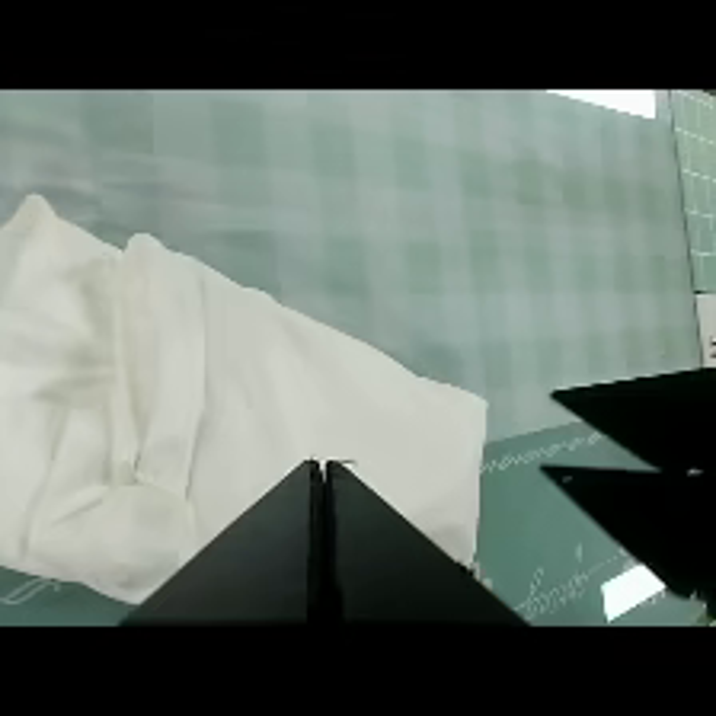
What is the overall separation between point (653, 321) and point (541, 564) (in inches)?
12.46

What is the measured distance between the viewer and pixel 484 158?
0.616 metres

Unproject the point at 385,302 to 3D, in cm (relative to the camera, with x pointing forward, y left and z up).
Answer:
(52.6, -3.6, 4.7)

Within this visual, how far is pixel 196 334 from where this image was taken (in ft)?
1.384

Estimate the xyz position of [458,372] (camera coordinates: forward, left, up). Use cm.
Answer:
(57.4, -9.4, -0.1)

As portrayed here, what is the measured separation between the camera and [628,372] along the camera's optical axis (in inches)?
29.63

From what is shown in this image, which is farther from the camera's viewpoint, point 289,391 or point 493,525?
point 493,525

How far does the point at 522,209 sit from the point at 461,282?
0.369 feet

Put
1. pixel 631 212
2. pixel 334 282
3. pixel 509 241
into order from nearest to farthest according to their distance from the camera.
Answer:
pixel 334 282 → pixel 509 241 → pixel 631 212

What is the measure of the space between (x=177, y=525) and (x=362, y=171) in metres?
0.266

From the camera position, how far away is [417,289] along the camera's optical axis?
0.549 m

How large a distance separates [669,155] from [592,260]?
0.227m

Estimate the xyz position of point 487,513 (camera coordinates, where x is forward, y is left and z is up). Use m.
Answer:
(0.585, -0.118, -0.109)

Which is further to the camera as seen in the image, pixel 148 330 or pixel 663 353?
pixel 663 353

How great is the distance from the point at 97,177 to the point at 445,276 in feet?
0.904

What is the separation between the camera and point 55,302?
37.0 cm

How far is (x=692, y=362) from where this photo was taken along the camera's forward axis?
2.810 ft

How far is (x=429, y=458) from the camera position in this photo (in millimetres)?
545

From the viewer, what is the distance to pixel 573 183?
2.321 feet

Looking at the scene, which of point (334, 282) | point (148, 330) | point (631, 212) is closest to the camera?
point (148, 330)

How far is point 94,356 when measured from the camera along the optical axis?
15.01 inches

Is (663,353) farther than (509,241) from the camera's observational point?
Yes

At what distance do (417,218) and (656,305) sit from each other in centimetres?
37.9
